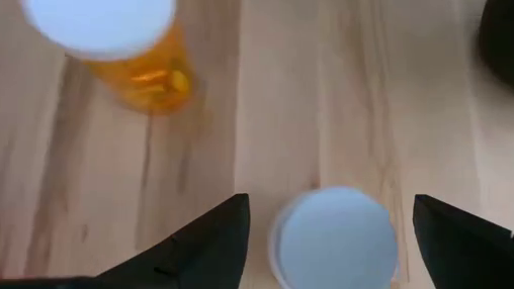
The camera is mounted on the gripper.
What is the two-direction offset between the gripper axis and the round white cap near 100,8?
7.9 cm to the left; 6.2 cm up.

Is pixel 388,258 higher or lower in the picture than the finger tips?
Lower.

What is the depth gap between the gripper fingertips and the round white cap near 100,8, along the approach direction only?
2.2 cm.

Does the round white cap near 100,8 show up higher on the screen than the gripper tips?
Yes.

